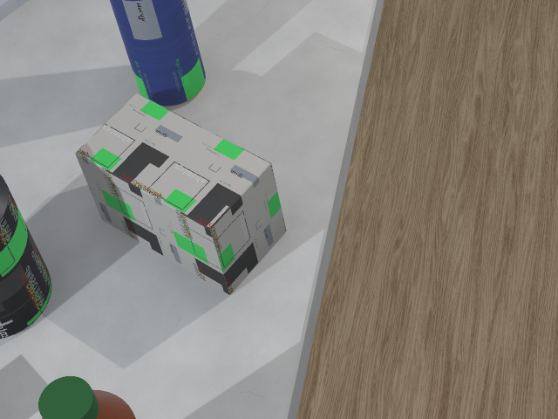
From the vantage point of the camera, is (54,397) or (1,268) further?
(1,268)

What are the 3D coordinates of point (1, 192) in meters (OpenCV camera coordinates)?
(-0.176, -0.011, 0.836)

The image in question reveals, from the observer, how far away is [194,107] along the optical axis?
3.303 ft

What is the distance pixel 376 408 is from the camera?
1.848m

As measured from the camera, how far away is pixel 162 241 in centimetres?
90.4

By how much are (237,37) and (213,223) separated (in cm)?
25.3

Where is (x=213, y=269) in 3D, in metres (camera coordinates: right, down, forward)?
(-0.044, 0.040, 0.881)

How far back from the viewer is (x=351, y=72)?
100.6 centimetres

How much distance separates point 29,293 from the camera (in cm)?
88.3

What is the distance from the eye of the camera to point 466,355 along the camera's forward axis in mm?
1879

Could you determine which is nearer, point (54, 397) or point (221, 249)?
point (54, 397)

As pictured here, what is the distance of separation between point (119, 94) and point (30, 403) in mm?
272

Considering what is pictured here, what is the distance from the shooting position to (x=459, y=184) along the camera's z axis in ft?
6.776

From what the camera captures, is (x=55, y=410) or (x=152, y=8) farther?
(x=152, y=8)

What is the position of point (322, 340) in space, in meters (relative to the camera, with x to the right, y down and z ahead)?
(0.063, 0.191, 1.927)

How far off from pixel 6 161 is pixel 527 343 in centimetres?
106.6

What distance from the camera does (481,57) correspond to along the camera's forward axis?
2.222 m

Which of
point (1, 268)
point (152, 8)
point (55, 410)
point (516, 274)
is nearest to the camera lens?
point (55, 410)

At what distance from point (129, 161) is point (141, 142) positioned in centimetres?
1.8

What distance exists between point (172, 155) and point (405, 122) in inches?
51.73

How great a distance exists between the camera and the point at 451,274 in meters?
1.966

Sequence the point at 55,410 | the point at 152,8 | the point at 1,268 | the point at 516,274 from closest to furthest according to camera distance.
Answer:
the point at 55,410
the point at 1,268
the point at 152,8
the point at 516,274

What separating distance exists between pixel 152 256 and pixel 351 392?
987 mm
